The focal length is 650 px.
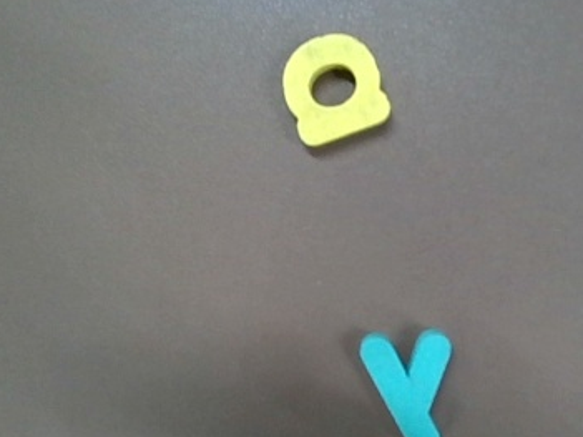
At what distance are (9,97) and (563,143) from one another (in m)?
0.15

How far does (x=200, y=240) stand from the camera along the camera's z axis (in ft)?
0.58

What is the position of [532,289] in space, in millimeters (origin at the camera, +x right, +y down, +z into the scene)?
(64, 19, 165)

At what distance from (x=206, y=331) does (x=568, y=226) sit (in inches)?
4.00

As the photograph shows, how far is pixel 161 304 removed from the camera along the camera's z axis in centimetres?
17.9

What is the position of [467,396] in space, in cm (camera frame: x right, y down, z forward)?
(4.8, 4.8, 16.8)

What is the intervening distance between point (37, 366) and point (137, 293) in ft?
0.12

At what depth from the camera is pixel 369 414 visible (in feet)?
0.56

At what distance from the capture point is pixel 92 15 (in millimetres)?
182

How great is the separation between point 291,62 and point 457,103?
0.145ft

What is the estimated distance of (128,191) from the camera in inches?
7.11

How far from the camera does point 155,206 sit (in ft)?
0.59

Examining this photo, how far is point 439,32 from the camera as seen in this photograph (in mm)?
169

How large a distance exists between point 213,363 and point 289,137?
2.56 inches

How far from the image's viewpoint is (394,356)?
0.16m

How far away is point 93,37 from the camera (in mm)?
182

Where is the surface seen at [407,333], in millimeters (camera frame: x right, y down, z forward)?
(31, 31, 170)
